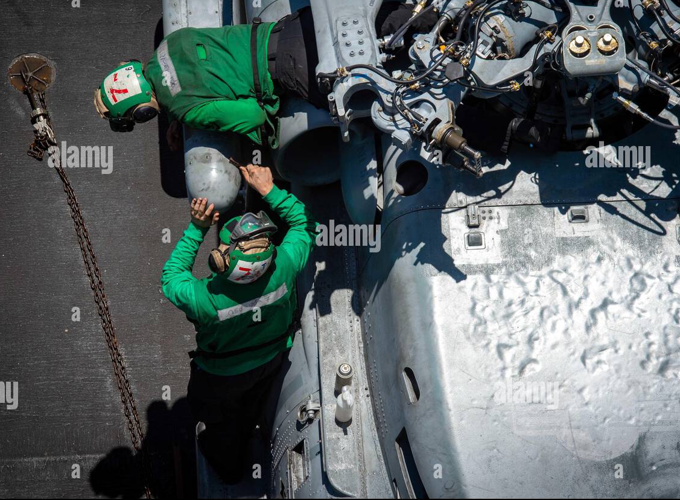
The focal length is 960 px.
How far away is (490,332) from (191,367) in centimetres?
258

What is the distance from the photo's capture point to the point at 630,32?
271 inches

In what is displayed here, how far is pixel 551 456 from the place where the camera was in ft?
20.9

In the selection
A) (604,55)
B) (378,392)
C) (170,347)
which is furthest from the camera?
(170,347)

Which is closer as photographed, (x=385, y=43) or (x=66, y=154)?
(x=385, y=43)

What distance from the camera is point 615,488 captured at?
632 cm

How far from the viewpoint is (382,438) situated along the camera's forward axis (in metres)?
7.30

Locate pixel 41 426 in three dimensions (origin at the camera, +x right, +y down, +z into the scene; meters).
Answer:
(-2.79, 1.65, 9.01)

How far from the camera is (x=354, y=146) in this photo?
745cm

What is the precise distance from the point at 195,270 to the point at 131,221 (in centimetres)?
84

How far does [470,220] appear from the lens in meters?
6.92

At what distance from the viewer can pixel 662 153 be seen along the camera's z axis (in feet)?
22.8

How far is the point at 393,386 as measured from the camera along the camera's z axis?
7.09 metres

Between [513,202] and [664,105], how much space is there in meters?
1.35

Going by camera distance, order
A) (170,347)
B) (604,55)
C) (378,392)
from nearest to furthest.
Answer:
(604,55) < (378,392) < (170,347)

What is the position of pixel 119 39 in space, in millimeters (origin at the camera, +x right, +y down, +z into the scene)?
(-2358, -2245, 10337)

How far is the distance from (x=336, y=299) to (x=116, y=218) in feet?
9.55

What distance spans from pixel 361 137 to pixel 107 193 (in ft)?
11.3

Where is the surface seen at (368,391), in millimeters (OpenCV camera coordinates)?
(223, 1111, 7541)

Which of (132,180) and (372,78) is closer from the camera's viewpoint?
(372,78)

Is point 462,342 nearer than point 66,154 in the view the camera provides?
Yes

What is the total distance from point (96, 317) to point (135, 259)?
0.68 m

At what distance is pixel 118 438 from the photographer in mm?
8984
